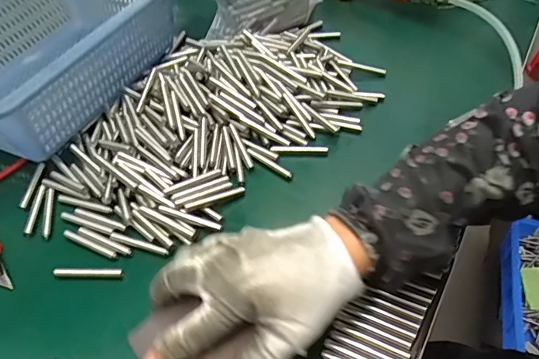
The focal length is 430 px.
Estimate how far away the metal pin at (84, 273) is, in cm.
36.2
